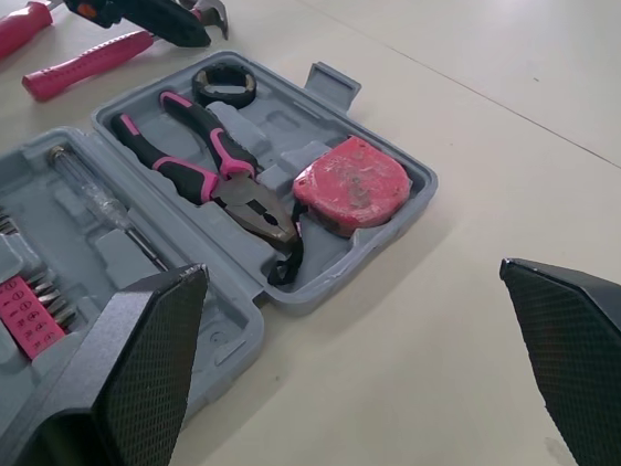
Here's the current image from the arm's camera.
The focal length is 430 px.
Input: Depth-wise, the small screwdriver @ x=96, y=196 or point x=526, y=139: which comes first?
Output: the small screwdriver @ x=96, y=196
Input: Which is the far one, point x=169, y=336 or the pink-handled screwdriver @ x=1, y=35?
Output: the pink-handled screwdriver @ x=1, y=35
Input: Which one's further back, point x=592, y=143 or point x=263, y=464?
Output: point x=592, y=143
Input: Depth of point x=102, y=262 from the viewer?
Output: 224mm
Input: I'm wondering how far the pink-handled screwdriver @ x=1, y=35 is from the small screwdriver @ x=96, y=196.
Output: 218mm
